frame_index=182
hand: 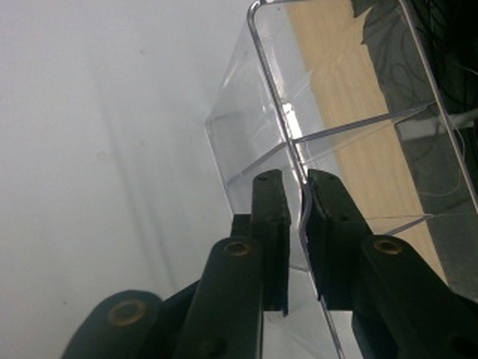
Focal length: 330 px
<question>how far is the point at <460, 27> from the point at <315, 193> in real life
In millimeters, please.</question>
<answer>1651 millimetres.</answer>
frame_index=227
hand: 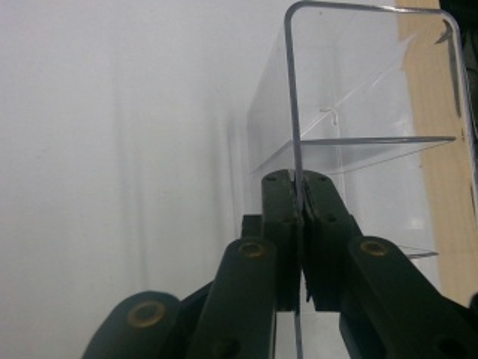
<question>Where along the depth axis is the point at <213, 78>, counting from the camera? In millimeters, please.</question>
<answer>216 millimetres.</answer>
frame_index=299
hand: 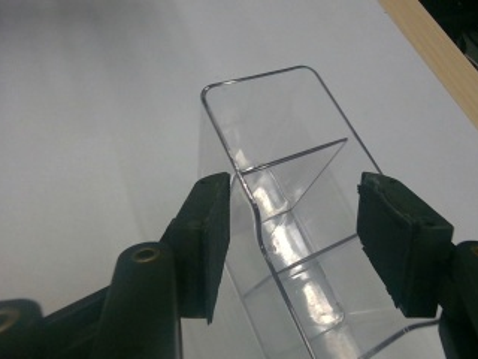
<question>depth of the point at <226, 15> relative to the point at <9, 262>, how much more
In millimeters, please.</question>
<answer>119 millimetres.</answer>
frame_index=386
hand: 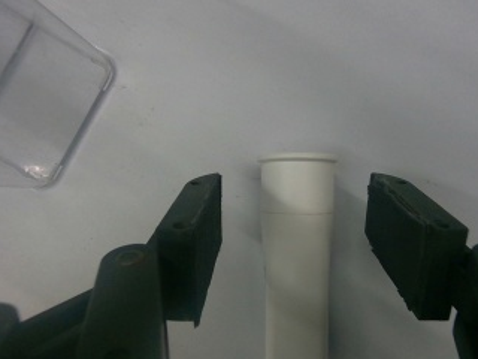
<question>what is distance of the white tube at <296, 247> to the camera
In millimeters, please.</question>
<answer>91 millimetres.</answer>
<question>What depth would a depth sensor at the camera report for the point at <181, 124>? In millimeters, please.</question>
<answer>132 millimetres.</answer>
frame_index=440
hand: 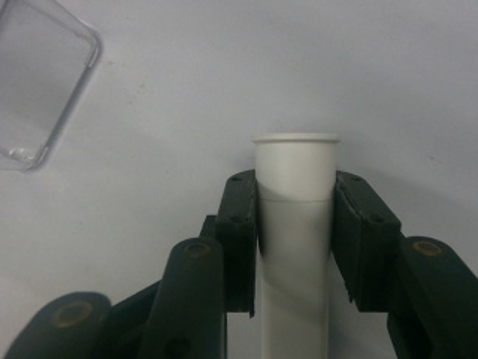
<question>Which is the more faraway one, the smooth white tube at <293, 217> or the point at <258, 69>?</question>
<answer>The point at <258, 69>.</answer>
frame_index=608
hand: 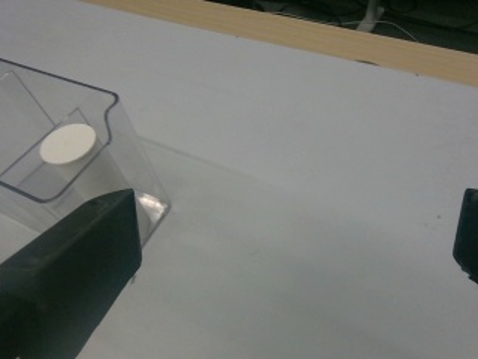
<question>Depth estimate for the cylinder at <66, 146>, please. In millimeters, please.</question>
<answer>177 millimetres.</answer>
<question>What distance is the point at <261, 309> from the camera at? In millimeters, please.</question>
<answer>198 millimetres.</answer>
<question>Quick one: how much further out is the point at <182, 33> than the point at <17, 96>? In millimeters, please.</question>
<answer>177 millimetres.</answer>
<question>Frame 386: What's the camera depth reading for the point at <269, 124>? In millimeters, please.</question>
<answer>126 millimetres.</answer>
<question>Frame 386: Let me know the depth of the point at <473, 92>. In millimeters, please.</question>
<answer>114 millimetres.</answer>
